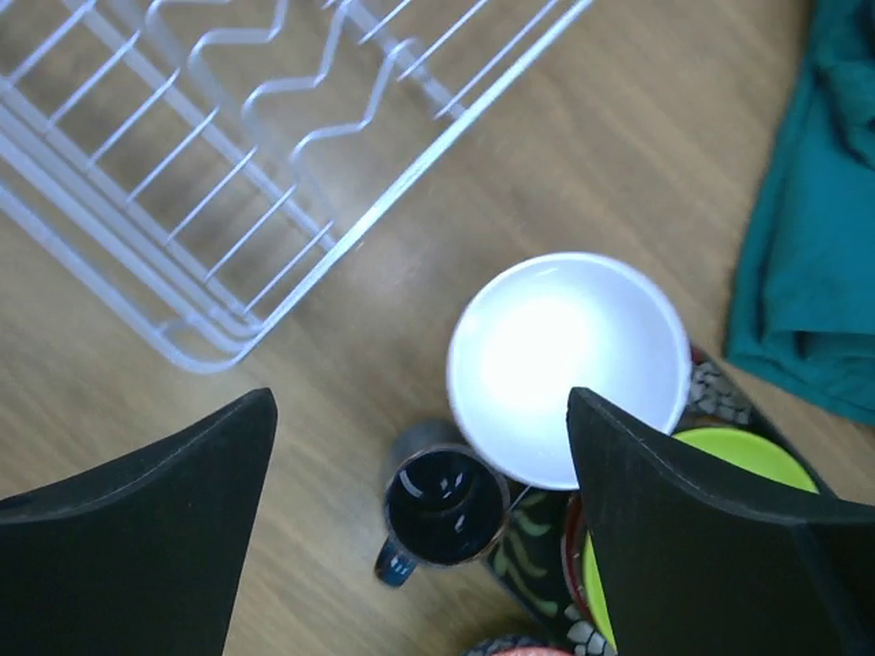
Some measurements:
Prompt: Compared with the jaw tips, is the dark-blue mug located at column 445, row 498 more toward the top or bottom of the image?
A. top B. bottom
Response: B.

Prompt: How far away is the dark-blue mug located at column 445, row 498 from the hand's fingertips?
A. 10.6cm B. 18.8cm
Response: B.

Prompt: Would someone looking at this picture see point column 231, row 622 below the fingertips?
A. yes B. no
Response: A.

